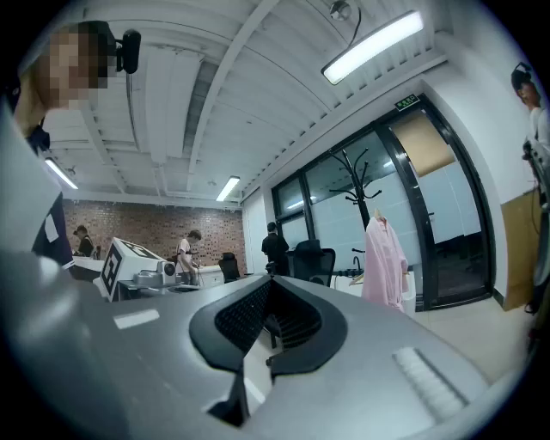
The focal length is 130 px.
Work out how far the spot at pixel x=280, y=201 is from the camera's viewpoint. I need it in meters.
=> The spot at pixel x=280, y=201 sits 3.25 meters from the camera.
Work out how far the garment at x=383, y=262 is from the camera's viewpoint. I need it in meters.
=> The garment at x=383, y=262 sits 0.49 meters from the camera.
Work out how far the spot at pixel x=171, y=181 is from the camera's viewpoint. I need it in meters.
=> The spot at pixel x=171, y=181 sits 2.50 meters from the camera.
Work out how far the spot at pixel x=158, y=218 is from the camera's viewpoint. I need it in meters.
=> The spot at pixel x=158, y=218 sits 2.65 meters from the camera.
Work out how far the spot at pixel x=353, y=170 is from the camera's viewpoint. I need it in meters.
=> The spot at pixel x=353, y=170 sits 0.78 meters from the camera.
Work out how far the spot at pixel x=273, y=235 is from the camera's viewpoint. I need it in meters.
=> The spot at pixel x=273, y=235 sits 2.38 meters from the camera.
